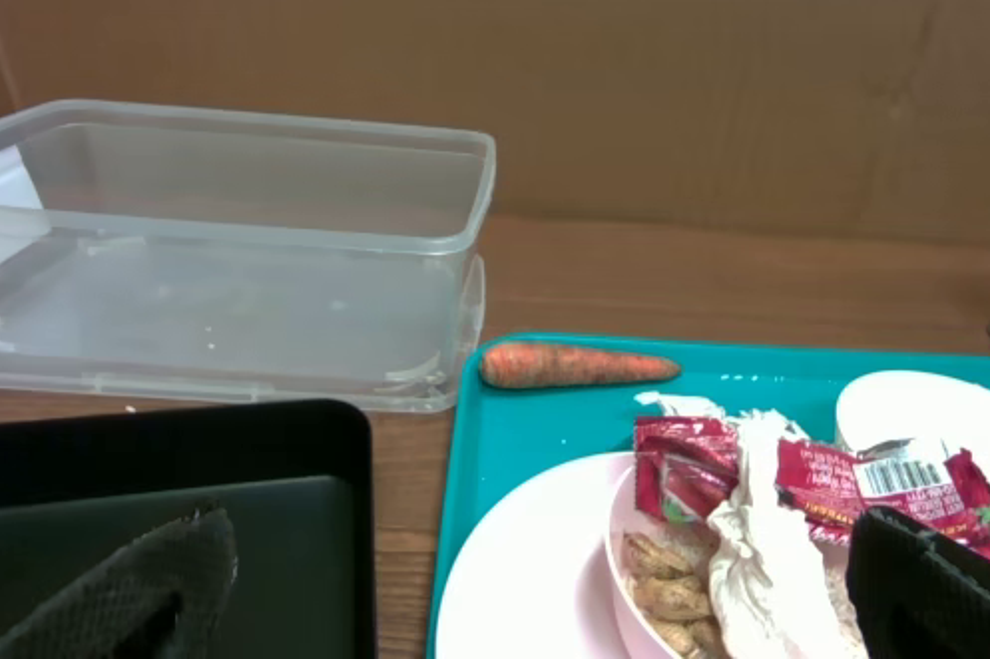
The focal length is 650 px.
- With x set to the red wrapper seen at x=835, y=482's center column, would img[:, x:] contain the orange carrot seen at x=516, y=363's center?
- no
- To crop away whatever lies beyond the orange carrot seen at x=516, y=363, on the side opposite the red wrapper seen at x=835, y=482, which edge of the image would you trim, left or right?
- left
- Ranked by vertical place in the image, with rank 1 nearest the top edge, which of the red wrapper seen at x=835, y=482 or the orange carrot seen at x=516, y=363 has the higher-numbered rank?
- the red wrapper
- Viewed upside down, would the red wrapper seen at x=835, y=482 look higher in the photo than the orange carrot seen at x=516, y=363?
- yes
